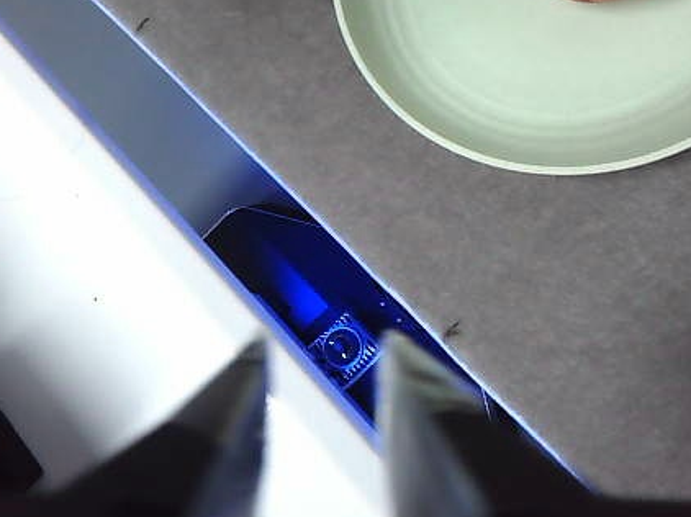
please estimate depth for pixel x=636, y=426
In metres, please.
Approx. 0.298 metres.
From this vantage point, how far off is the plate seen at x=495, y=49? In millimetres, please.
Approx. 320 millimetres.
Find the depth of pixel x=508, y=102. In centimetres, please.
Approx. 31.7 centimetres.
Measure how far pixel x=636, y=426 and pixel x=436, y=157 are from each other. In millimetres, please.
Approx. 135 millimetres.
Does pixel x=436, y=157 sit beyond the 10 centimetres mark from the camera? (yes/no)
Yes.
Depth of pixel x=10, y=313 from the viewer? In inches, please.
Approx. 14.7 inches.
